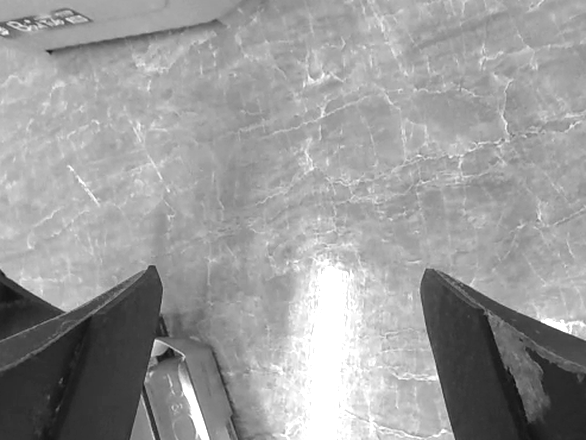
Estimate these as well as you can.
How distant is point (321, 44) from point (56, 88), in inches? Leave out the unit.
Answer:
12
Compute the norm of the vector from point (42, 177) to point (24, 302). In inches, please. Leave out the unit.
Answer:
9
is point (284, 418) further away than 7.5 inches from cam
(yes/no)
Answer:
yes
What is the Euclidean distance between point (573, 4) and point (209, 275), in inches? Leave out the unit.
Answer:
13
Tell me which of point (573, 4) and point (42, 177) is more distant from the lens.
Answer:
point (42, 177)
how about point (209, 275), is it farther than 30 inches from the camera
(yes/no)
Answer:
no
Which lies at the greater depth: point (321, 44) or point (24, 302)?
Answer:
point (321, 44)
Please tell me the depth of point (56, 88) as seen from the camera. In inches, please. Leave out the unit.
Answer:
20
